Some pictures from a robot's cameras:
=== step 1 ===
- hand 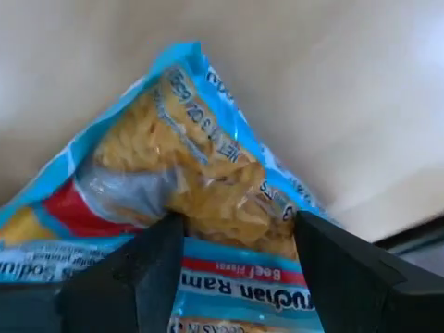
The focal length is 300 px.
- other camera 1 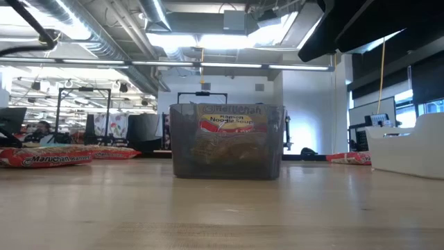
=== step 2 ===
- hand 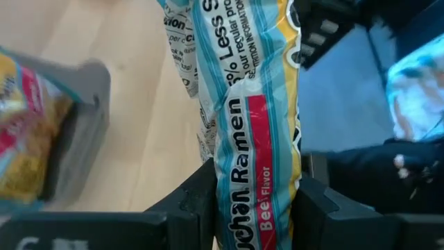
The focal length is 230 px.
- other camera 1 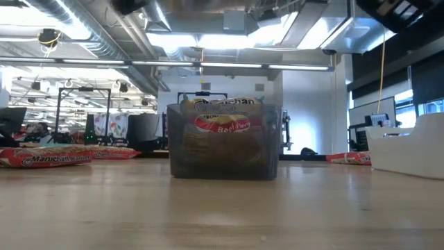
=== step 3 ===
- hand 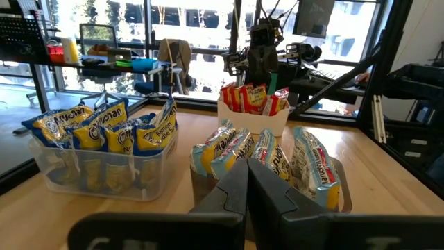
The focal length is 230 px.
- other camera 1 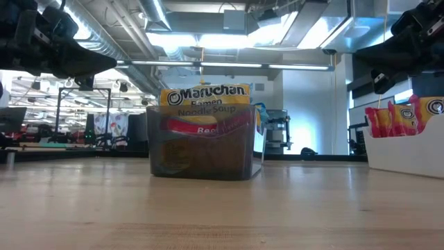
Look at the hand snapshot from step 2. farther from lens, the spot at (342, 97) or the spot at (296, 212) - the spot at (342, 97)
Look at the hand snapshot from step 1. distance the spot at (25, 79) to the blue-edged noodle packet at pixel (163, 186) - 6.2 cm
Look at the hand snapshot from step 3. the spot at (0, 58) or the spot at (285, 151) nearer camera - the spot at (285, 151)
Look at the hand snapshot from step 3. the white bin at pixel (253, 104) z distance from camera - 61.1 cm
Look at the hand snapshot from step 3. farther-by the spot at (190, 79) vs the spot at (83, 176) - 265.2 cm
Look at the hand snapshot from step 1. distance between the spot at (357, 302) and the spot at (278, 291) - 3.9 cm
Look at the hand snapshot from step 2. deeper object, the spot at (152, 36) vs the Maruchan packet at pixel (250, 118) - the spot at (152, 36)
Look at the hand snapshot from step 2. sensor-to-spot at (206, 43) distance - 7.5 cm
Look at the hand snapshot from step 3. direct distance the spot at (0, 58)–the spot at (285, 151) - 278.1 cm
